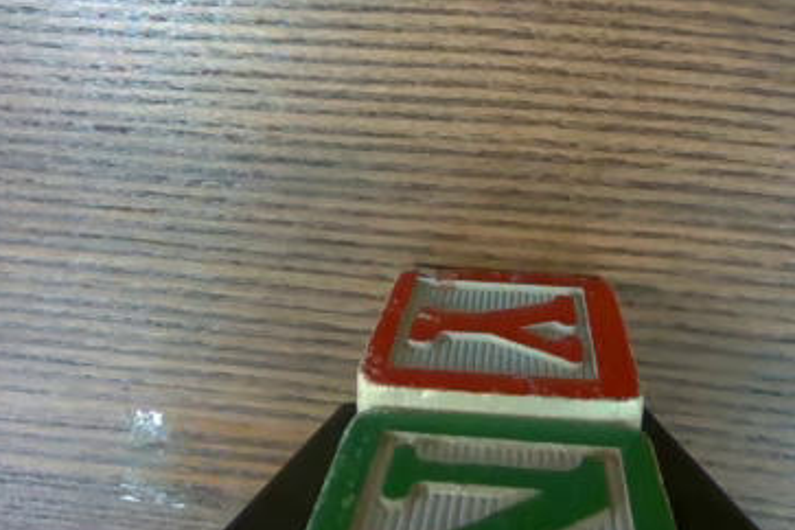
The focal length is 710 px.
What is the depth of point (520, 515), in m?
0.063
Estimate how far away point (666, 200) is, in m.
0.098
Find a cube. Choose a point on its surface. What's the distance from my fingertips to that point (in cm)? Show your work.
Where the fingertips would meet: at (491, 436), depth ≈ 9.5 cm
Cube: at (496, 342), depth ≈ 8.1 cm
Ahead = object depth - fingertip depth = 8.1 - 9.5 = -1.4 cm
Right of the fingertips ≈ 0.1 cm
Down from the fingertips ≈ -1.6 cm
Straight-line distance = √(ahead² + right² + down²) = √((-1.4)² + 0.1² + (-1.6)²) = 2.1 cm
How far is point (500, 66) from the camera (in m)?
0.095
